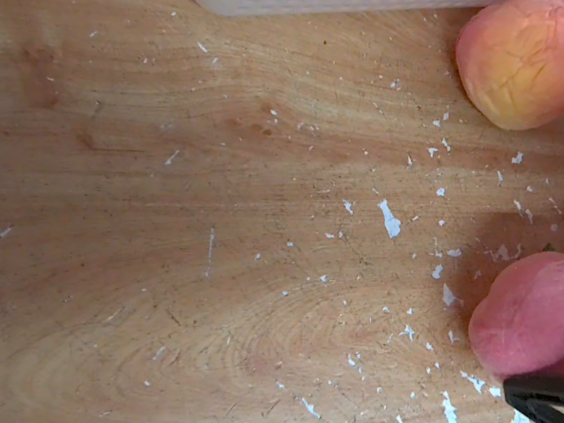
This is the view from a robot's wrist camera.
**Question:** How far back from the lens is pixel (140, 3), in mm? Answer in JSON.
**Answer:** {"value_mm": 255}

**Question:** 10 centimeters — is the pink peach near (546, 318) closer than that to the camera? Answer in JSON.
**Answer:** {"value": false}

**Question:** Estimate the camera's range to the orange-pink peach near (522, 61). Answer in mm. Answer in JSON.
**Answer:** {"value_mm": 238}

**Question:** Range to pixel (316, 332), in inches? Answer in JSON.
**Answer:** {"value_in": 9.7}

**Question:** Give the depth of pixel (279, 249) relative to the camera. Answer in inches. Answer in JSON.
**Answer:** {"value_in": 9.8}

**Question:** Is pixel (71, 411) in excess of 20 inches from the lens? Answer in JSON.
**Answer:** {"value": false}

